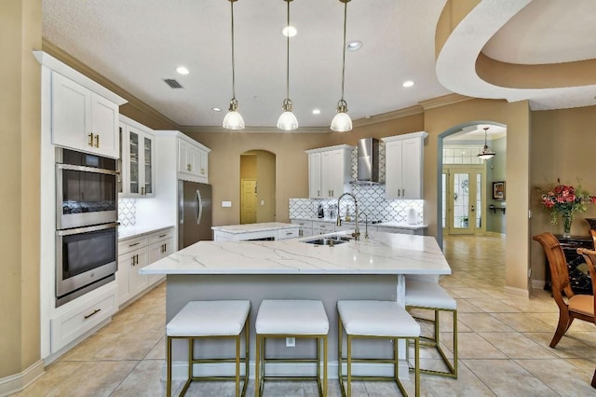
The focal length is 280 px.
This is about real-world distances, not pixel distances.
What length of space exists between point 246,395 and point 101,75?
3913 millimetres

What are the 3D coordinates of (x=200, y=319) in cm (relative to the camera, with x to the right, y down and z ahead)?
(-57, 71, 166)

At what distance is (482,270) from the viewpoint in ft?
16.5

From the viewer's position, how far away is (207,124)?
19.8 ft

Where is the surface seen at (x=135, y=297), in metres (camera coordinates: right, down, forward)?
(-2.04, 1.25, 3.55)

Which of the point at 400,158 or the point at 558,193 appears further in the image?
the point at 400,158

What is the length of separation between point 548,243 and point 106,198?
160 inches

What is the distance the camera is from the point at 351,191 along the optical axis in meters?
5.82

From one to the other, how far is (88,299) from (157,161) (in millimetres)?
2549

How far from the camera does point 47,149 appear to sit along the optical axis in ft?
7.01

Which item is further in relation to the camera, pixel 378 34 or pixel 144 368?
pixel 378 34

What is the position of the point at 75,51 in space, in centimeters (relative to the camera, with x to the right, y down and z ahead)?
(-233, -154, 297)

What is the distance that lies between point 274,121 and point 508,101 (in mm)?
3886

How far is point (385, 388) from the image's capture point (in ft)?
6.40

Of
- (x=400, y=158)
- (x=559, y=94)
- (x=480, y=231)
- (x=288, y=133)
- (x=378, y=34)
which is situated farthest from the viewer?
(x=480, y=231)

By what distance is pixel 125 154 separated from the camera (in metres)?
3.75

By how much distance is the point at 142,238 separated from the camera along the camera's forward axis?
362 cm

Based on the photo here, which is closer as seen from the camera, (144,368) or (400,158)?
(144,368)

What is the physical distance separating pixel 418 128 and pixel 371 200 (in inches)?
61.8

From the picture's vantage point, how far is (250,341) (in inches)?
82.4

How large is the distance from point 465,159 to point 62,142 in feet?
33.6

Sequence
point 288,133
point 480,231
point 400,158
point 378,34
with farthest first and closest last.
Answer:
point 480,231
point 288,133
point 400,158
point 378,34

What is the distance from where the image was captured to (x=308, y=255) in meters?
2.10
